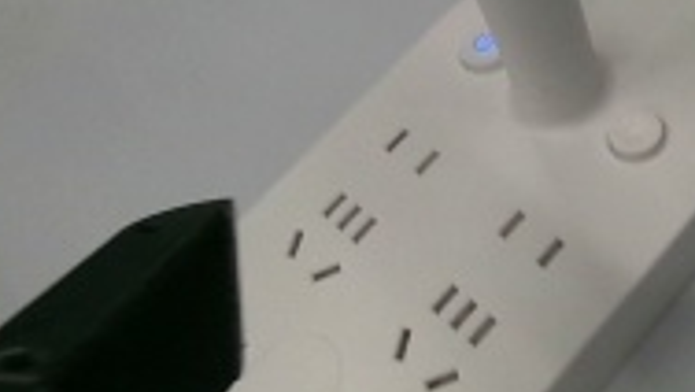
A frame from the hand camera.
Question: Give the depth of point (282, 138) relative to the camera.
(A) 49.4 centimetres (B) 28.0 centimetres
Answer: (B) 28.0 centimetres

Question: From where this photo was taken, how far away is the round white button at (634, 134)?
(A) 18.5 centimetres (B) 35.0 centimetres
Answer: (A) 18.5 centimetres

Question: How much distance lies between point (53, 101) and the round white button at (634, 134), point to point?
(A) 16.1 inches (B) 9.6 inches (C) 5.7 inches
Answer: (B) 9.6 inches

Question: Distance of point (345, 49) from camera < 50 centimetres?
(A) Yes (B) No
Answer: (A) Yes

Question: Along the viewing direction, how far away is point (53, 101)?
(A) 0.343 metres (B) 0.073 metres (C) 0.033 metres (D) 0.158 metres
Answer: (A) 0.343 metres

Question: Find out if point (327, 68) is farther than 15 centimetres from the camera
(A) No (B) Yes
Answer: (B) Yes

